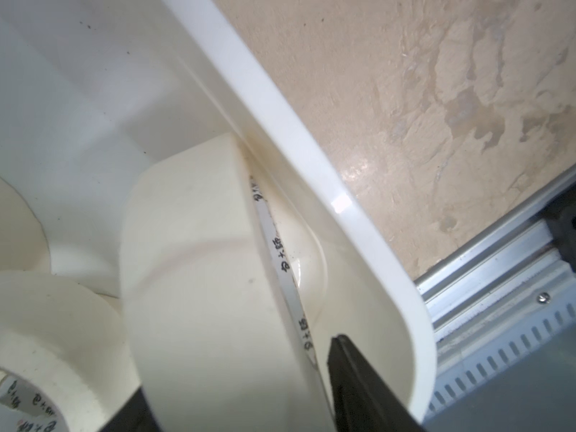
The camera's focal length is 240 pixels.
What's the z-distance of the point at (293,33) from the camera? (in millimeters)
136
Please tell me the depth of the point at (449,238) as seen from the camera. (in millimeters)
196
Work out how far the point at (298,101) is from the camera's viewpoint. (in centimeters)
14.7
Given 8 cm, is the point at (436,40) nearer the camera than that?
No.
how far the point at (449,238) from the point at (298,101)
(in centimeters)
14.9
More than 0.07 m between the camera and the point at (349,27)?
Yes.
